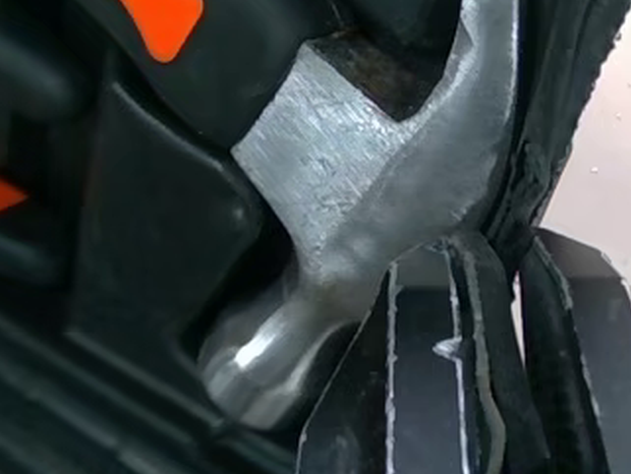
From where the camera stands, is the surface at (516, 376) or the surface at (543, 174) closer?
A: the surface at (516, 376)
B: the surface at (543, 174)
A: the surface at (516, 376)
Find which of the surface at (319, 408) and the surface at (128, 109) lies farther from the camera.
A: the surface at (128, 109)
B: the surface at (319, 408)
A: the surface at (128, 109)
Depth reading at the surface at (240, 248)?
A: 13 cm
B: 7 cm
A: 13 cm
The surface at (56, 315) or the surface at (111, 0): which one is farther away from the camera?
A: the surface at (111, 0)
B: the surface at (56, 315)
B: the surface at (56, 315)
